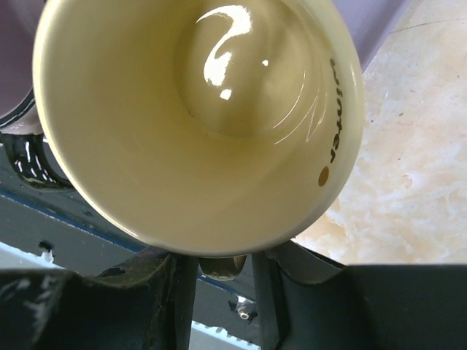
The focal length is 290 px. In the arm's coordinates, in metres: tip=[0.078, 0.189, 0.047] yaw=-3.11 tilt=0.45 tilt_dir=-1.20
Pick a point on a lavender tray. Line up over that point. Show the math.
Lavender tray: at (370, 20)
Spot straight below the gripper: (226, 216)
Offset right in the picture ~ 0.062 m
Offset up in the picture ~ 0.092 m
Picture right, in the arm's axes = (cos(yaw), sin(yaw)) = (cos(-3.11), sin(-3.11)) = (-1.000, -0.032)
Picture up, in the arm's axes = (-sin(yaw), cos(yaw)) = (0.032, -1.000)
Move = offset right * picture right + offset up * picture up = 0.062 * (-1.000, -0.032) + 0.092 * (0.032, -1.000) = (-0.059, -0.094) m
Target = tip + move = (0.078, 0.189) + (-0.059, -0.094) = (0.019, 0.095) m
Distance to move = sqrt((-0.059)**2 + (-0.094)**2) = 0.111 m
Already lined up (within 0.02 m)? 0.111 >= 0.02, so no
